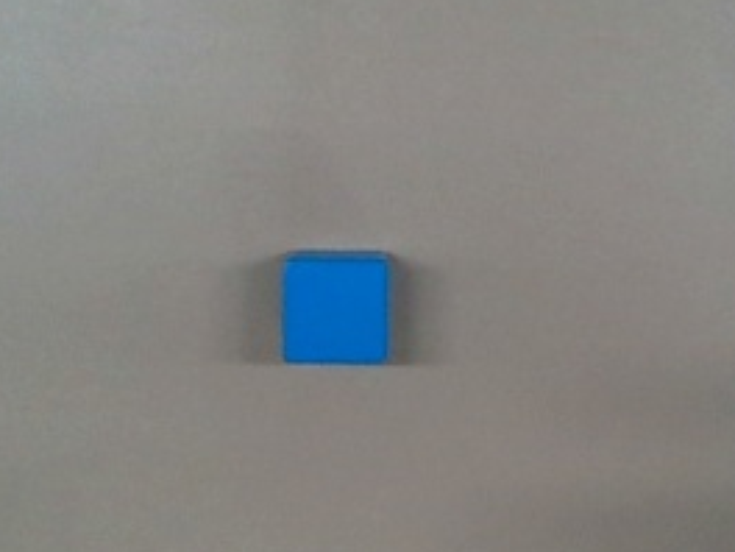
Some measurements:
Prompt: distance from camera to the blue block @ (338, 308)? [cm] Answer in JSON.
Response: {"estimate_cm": 50.7}

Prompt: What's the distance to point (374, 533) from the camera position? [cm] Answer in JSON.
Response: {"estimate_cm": 57.3}

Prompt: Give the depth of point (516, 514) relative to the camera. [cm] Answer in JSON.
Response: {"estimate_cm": 56.9}

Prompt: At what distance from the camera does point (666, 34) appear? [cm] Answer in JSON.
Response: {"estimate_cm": 53.4}

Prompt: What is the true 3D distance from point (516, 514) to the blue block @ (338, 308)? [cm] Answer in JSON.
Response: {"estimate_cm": 15.8}

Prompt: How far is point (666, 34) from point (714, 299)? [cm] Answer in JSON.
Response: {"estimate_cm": 13.7}

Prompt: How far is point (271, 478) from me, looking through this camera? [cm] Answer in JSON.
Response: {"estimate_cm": 57.1}

